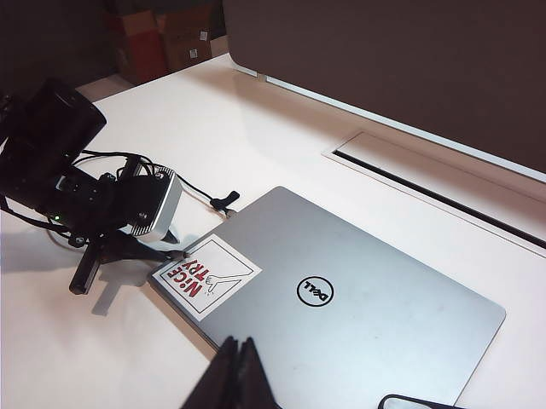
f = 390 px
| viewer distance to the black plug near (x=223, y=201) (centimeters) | 57 |
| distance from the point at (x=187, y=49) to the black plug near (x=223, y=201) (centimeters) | 251 |
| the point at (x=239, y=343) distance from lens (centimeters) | 38 |
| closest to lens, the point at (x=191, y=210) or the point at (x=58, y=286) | point at (x=58, y=286) |
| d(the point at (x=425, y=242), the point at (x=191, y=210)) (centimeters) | 32 |
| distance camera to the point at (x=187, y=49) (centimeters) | 276 |
